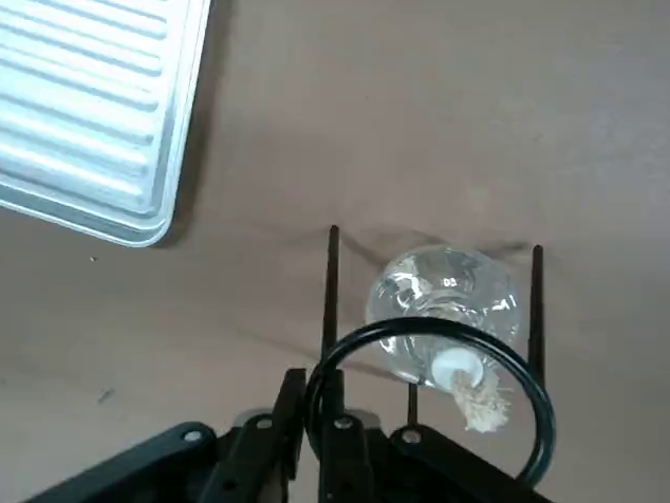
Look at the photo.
Prompt: camera to the point at <91, 76> distance pls
[1] 24.4 centimetres
[2] 107.0 centimetres
[3] 11.7 centimetres
[4] 51.1 centimetres
Response: 1

Prompt: Range to the point at <32, 436>?
[1] 10.2 centimetres
[2] 18.4 centimetres
[3] 5.7 centimetres
[4] 33.0 centimetres
Response: 4

Prompt: Estimate the camera's range to the point at <637, 282>.
[1] 4.9 centimetres
[2] 2.2 centimetres
[3] 10.7 centimetres
[4] 23.4 centimetres
Response: 4

